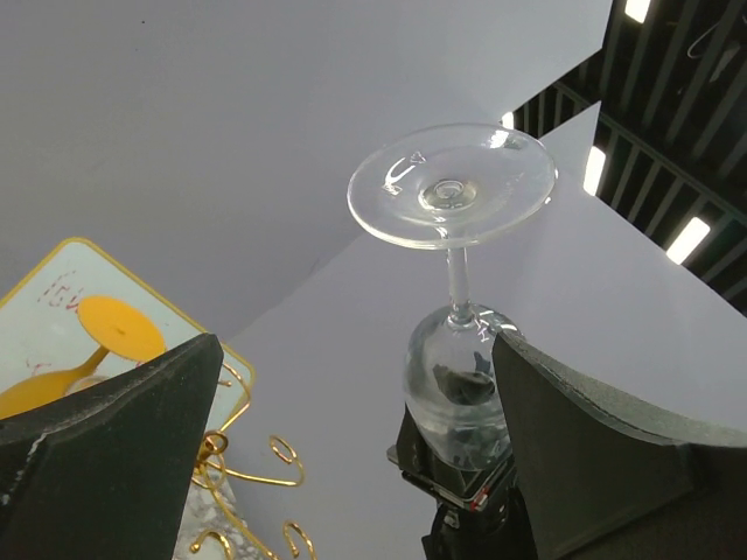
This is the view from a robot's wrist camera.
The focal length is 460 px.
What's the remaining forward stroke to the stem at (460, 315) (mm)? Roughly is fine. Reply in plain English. 40 mm more.
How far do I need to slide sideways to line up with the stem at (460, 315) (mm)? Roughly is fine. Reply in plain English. My estimate is 44 mm right.
